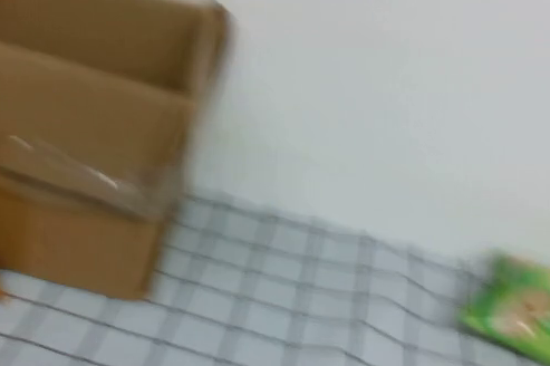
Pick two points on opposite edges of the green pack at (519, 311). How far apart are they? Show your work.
Physical span ≈ 7.5 cm
Edge pixels: (504, 344), (541, 266)
Apparent span = sqrt((541 - 504)^2 + (344 - 266)^2) = 86 px
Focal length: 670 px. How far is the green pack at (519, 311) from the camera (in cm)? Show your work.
Distance = focal length * physical span / apparent span = 670 * 7.5 / 86 = 58.4 cm
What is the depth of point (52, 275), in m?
0.527
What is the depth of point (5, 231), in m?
0.508
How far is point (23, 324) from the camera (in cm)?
49.1
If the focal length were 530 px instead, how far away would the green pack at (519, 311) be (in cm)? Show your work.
Distance = focal length * physical span / apparent span = 530 * 7.5 / 86 = 46.2 cm
